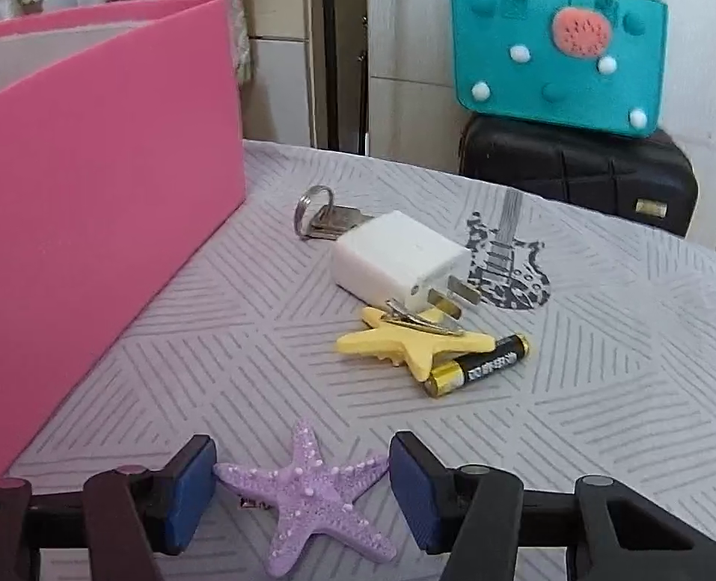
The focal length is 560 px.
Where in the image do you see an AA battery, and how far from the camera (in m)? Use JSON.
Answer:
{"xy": [478, 369], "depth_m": 0.189}

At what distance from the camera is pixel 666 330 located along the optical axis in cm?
21.4

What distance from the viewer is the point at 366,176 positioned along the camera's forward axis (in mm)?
307

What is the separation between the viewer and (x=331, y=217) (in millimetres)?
273

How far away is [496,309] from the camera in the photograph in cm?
22.4

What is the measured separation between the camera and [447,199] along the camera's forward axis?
11.54 inches

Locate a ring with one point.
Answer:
(324, 214)

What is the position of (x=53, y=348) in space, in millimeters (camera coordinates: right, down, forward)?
(-103, 19, 167)

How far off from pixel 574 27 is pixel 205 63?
1.935 ft

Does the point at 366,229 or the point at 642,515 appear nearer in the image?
the point at 642,515

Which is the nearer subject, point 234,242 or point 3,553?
point 3,553

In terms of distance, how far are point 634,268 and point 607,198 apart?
531 mm

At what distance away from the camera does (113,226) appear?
0.187 m

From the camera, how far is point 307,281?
9.29 inches

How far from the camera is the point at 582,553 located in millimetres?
70

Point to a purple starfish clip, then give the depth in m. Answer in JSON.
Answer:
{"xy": [309, 496], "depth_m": 0.147}

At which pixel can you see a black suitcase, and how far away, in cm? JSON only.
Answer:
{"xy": [578, 174], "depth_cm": 71.8}

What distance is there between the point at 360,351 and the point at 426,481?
10.0 cm

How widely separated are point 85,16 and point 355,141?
971mm

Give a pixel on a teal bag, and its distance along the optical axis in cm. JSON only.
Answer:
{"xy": [555, 35], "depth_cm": 64.2}

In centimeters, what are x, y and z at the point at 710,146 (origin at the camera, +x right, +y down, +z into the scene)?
(63.0, -26.2, 81.9)

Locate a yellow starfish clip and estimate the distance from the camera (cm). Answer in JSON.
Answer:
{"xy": [411, 345], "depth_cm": 18.8}

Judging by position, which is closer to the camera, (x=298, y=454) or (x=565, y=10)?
(x=298, y=454)
